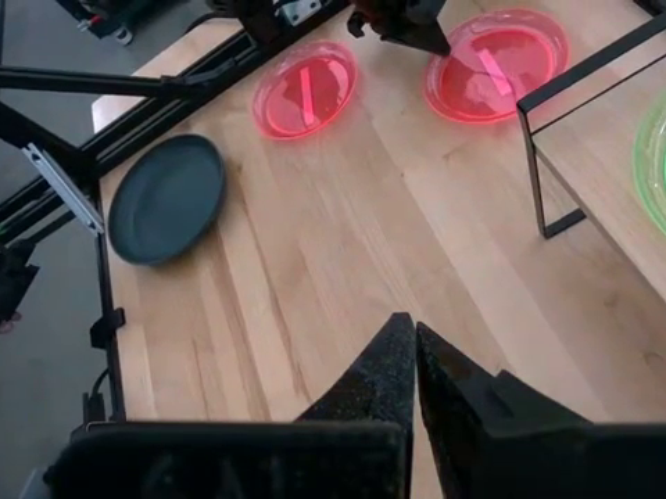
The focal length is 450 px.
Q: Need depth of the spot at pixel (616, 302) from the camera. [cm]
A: approx. 35.7 centimeters
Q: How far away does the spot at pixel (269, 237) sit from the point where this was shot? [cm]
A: approx. 54.3 centimeters
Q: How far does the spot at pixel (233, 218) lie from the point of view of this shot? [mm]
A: approx. 581 millimeters
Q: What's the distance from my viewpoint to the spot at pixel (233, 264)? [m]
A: approx. 0.554 meters
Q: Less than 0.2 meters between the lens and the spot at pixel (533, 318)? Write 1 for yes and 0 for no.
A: 0
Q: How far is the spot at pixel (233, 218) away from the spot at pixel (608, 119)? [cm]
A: approx. 43.3 centimeters
